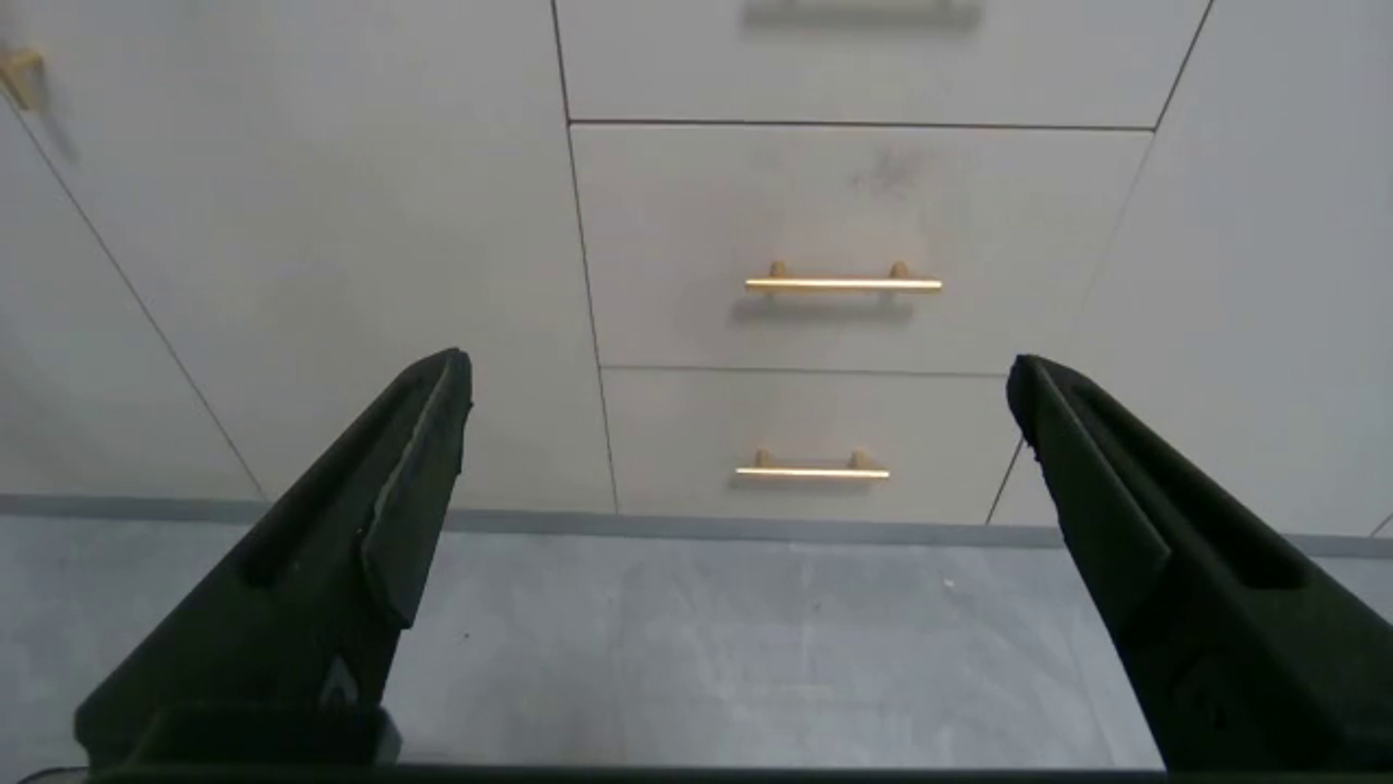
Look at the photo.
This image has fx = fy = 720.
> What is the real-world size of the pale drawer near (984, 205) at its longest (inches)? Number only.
16.2
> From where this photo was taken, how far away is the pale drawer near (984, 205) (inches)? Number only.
21.1
